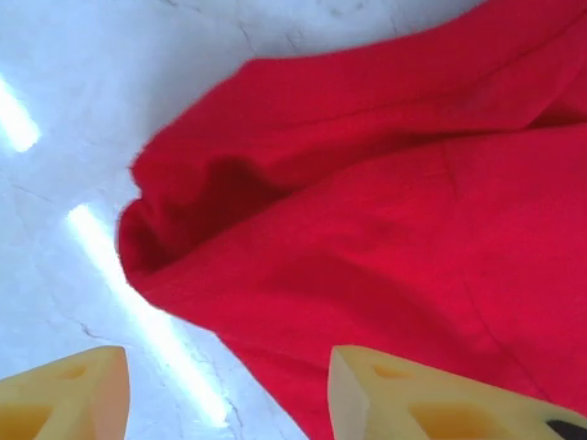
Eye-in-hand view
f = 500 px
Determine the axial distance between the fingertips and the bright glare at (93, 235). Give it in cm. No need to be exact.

7

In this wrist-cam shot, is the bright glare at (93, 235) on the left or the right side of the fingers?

left

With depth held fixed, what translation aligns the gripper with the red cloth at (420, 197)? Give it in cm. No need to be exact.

right: 6 / up: 0

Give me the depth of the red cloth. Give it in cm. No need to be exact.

15

